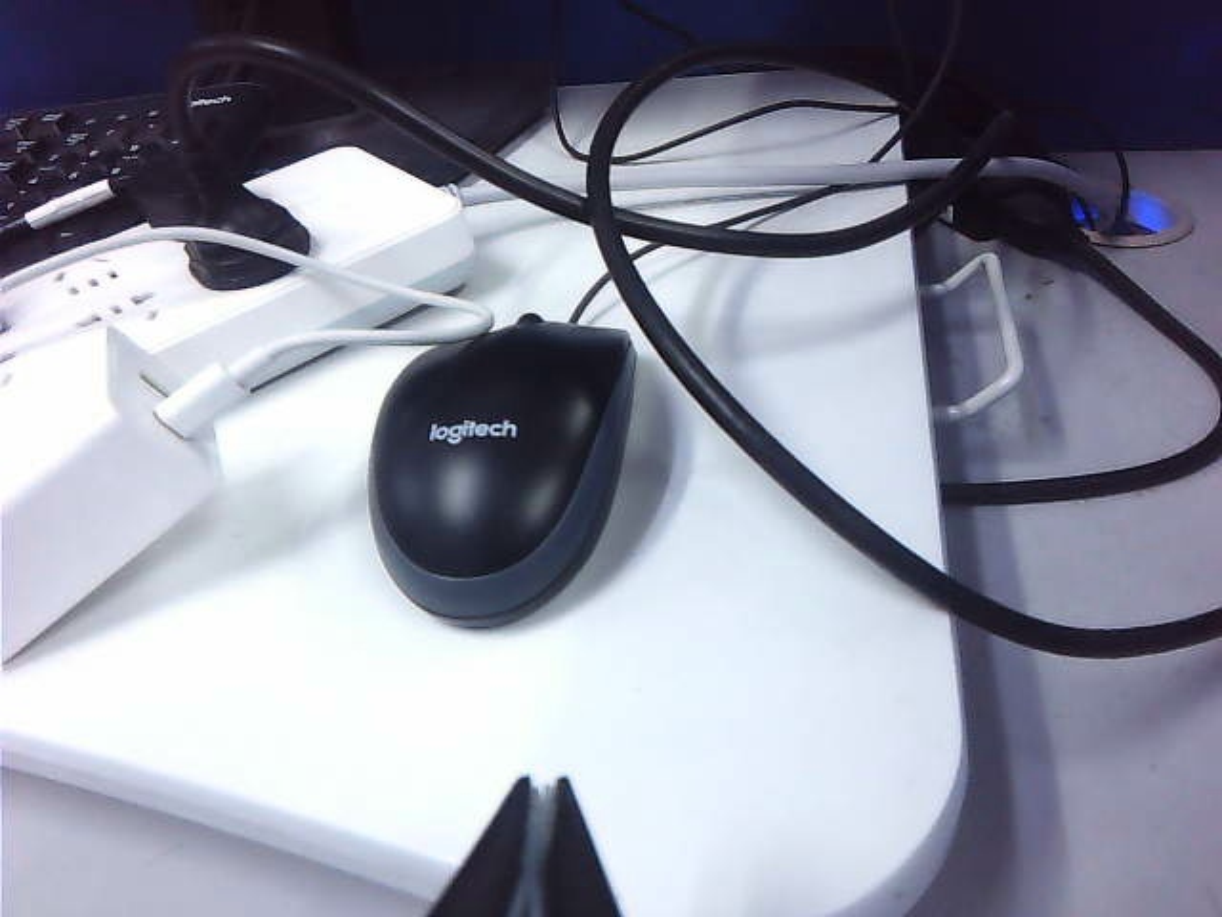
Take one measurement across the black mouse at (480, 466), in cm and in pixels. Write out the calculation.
Physical size ≈ 5.8 cm
Opposite edges: (371, 446), (615, 492)
Size in pixels = √((615 - 371)² + (492 - 446)²) = 248 px
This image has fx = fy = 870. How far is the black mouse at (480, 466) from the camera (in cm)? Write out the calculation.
Distance from the camera = focal length × physical size / size in pixels = 870 × 5.8 / 248 = 20.3 cm
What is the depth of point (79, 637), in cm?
20.4
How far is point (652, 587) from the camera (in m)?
0.197
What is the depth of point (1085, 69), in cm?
47.2
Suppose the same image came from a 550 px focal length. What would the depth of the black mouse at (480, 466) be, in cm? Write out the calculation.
Distance from the camera = focal length × physical size / size in pixels = 550 × 5.8 / 248 = 12.9 cm
